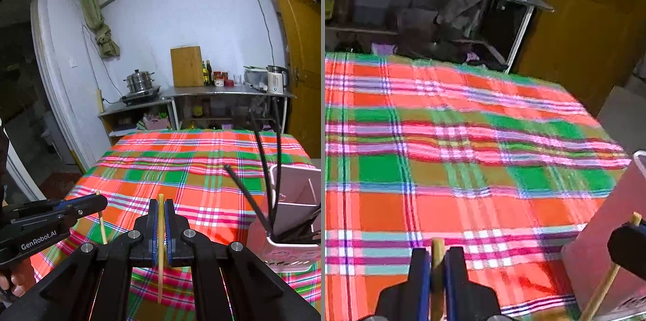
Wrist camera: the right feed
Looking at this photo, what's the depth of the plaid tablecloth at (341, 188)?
Measured from the camera, the plaid tablecloth at (341, 188) is 29.8 centimetres away.
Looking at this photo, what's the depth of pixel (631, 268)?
Measured from the camera, pixel (631, 268) is 13.3 centimetres away.
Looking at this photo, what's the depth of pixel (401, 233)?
Measured from the camera, pixel (401, 233) is 29.2 centimetres away.
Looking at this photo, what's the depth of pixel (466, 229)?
Measured from the camera, pixel (466, 229) is 32.5 centimetres away.
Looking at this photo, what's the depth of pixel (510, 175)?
Measured from the camera, pixel (510, 175) is 40.3 centimetres away.
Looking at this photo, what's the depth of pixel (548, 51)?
Measured from the camera, pixel (548, 51) is 164.5 centimetres away.
